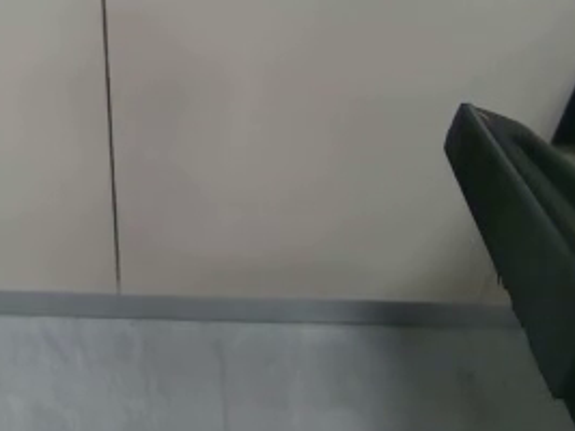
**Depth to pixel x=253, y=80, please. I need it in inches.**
24.8

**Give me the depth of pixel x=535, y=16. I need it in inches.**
24.4

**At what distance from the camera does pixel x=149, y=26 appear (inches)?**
22.7

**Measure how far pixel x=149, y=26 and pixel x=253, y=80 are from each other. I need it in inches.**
4.2

